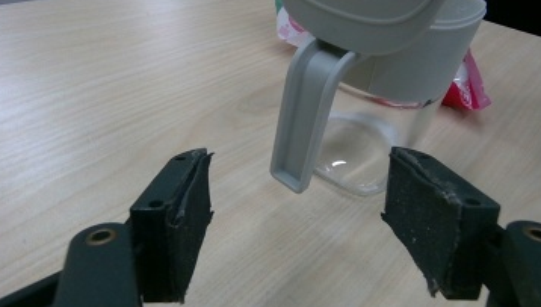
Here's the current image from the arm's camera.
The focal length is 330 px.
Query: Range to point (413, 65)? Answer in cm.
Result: 13.6 cm
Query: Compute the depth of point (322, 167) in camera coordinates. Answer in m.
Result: 0.209 m
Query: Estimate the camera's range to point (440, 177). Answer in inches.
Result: 3.2 in
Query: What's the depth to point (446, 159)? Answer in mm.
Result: 227 mm
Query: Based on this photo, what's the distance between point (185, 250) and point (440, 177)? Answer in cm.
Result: 6.4 cm
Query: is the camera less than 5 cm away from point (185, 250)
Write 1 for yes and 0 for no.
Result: 0
